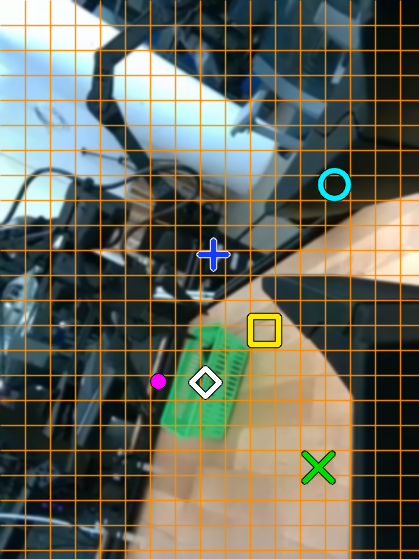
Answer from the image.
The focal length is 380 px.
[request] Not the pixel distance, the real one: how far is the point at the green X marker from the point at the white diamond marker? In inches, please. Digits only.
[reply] 8
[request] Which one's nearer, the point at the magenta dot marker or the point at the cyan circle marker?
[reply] point at the cyan circle marker
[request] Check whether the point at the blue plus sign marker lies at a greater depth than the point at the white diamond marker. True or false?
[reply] True.
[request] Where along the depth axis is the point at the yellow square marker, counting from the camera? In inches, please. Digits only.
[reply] 20
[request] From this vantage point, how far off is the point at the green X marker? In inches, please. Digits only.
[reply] 13
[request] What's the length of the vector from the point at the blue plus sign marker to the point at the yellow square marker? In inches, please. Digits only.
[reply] 19
